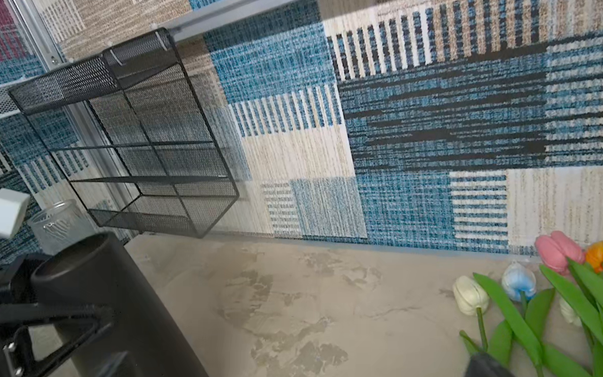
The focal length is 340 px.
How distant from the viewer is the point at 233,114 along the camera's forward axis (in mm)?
615

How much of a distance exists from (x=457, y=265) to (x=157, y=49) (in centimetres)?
54.7

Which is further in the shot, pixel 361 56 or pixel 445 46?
pixel 361 56

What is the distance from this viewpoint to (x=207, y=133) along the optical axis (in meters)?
0.651

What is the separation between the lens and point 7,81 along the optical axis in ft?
2.292

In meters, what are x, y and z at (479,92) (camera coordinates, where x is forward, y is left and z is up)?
(0.423, -0.220, 0.112)

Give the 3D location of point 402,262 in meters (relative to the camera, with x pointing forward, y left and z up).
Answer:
(0.508, -0.149, -0.102)

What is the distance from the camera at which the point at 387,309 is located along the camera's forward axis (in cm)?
44.3

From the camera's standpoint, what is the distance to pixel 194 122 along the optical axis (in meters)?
0.654

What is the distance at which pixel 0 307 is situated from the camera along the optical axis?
253mm

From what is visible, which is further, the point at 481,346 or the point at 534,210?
the point at 534,210

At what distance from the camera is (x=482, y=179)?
0.469 metres

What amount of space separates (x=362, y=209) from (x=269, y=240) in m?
0.202

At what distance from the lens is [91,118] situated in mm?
768

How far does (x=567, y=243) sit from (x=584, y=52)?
0.621 feet

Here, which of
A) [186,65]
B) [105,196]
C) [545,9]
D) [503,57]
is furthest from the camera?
[105,196]

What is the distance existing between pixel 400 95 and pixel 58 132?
2.463 feet

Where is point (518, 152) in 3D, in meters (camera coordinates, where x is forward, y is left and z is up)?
(0.433, -0.274, 0.042)

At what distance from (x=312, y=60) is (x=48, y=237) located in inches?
17.85

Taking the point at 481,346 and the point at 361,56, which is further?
the point at 361,56

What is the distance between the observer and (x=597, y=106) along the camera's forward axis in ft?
1.235

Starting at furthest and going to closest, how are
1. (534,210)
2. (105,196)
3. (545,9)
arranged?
(105,196)
(534,210)
(545,9)

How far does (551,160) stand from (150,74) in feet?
1.797
